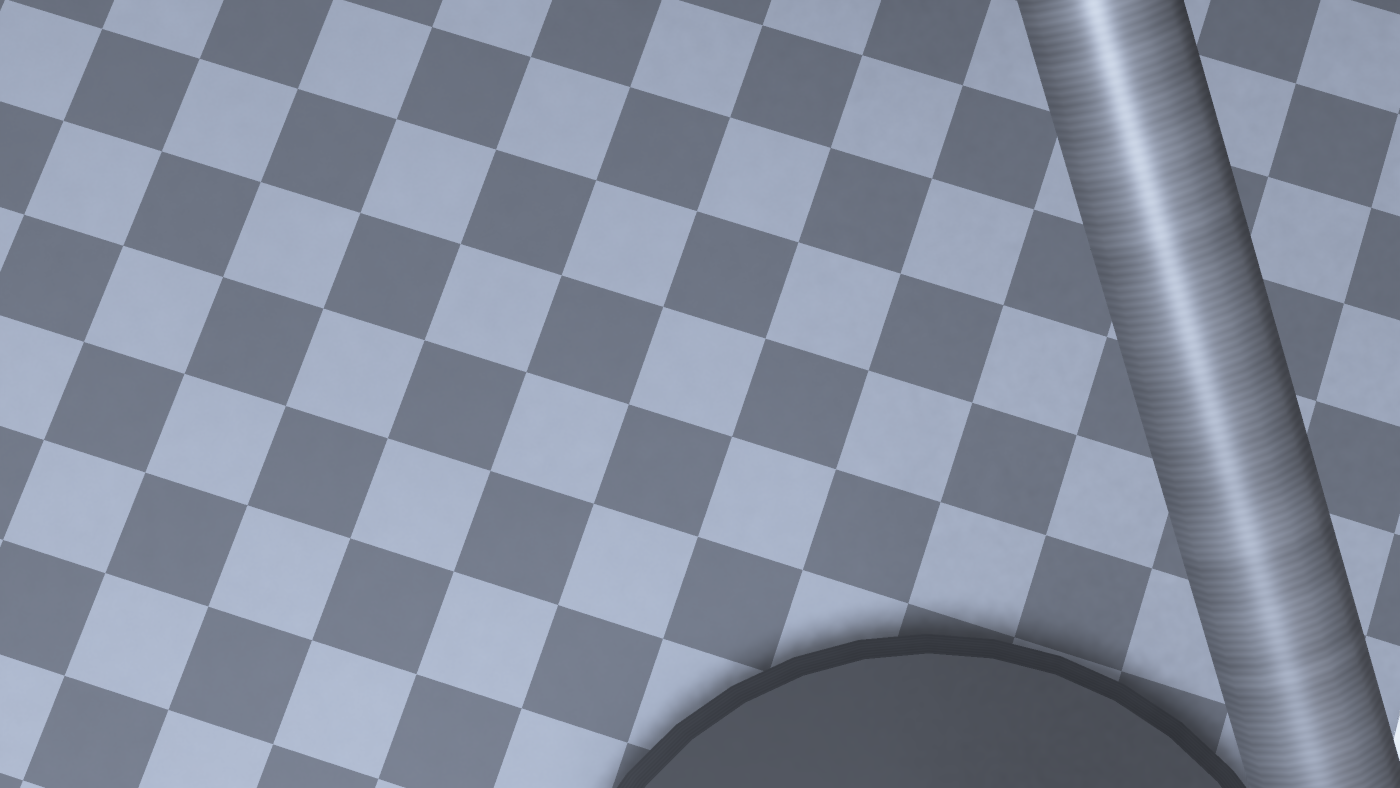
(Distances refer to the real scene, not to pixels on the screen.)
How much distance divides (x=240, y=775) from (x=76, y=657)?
41 millimetres

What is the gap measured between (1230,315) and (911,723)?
0.377 metres

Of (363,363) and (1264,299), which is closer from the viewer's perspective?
(1264,299)

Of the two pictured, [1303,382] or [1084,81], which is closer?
[1084,81]

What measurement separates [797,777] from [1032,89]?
0.158m

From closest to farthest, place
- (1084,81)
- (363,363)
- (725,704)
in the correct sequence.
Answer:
1. (1084,81)
2. (725,704)
3. (363,363)

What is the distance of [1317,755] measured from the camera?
0.246m

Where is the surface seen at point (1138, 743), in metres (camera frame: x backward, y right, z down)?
(-0.608, 0.083, 0.066)

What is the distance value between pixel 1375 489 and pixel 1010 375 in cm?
7.6

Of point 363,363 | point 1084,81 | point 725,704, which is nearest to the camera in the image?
point 1084,81

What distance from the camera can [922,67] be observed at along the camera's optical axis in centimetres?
67.2

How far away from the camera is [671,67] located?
2.205 feet

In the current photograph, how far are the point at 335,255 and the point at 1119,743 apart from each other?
0.188 m

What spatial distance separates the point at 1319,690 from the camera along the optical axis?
0.804ft

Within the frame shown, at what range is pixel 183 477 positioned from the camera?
64.6 cm

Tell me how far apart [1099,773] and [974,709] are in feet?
0.086

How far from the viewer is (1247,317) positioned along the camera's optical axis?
240 millimetres

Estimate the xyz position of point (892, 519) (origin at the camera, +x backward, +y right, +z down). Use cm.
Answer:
(-64.2, 3.8, 2.5)

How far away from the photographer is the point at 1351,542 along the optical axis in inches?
25.20

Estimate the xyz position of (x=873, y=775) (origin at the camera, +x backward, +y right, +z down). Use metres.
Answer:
(-0.606, 0.033, 0.072)

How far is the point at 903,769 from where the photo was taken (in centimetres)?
60.7

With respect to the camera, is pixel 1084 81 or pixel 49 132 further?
pixel 49 132

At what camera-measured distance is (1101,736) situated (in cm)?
60.8
